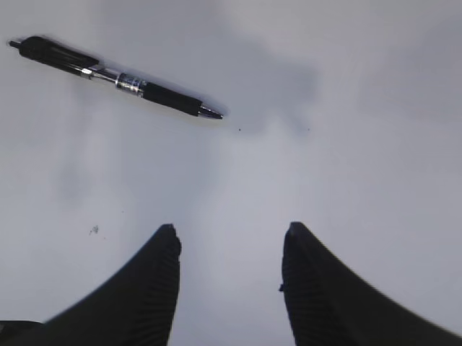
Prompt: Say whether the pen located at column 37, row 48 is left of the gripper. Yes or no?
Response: Yes

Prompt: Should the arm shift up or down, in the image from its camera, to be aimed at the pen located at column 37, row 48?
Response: Up

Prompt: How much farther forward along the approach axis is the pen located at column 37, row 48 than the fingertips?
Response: 5.7 in

